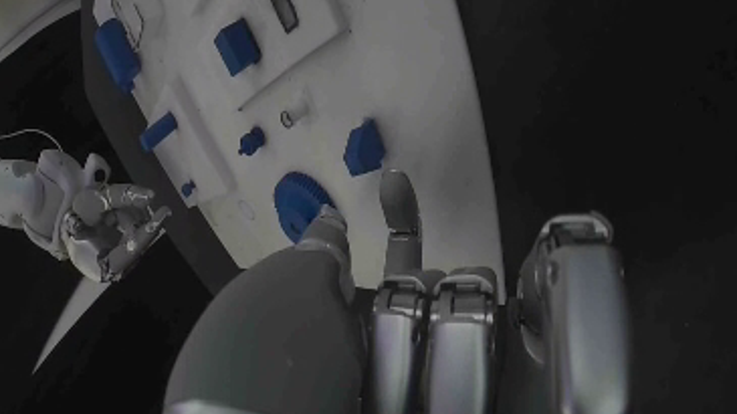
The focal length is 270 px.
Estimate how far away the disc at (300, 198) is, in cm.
20.5
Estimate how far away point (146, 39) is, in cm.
17.9
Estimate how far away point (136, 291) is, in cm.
91.9
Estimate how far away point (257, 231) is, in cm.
28.2
